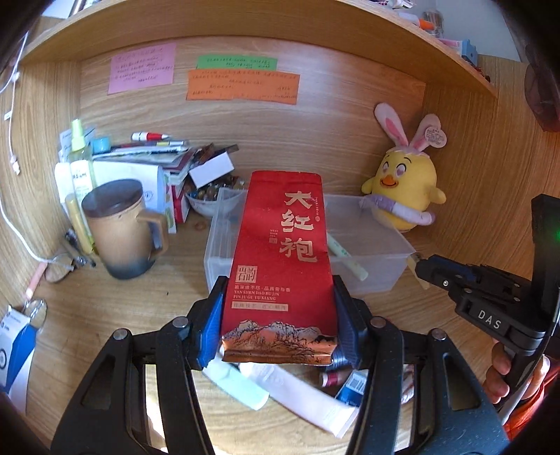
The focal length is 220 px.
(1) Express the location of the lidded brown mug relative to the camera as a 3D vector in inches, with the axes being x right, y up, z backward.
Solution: (-7.1, -0.2, -7.8)
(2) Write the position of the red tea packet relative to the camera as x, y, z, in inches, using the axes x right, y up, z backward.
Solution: (0.0, -0.7, -4.5)
